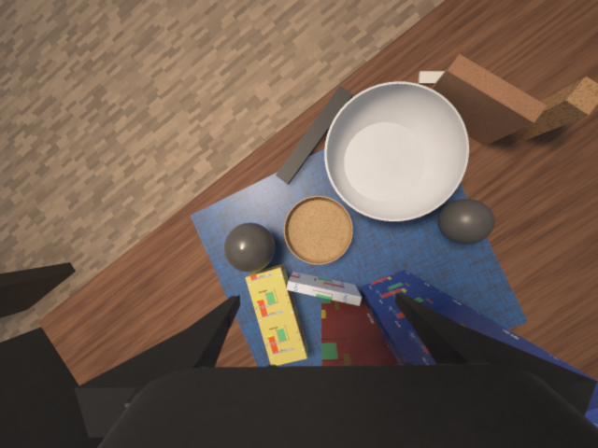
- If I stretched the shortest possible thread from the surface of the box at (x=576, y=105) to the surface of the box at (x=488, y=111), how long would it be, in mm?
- 15 mm.
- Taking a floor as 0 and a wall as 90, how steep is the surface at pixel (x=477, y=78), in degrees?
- 0°.
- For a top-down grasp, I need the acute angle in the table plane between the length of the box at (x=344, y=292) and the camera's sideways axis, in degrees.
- 11°.
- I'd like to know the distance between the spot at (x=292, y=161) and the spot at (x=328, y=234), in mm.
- 117 mm.
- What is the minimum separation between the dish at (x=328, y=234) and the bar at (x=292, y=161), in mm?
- 31 mm.
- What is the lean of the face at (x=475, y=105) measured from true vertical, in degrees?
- 0°.
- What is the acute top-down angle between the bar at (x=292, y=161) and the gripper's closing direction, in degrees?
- 53°.
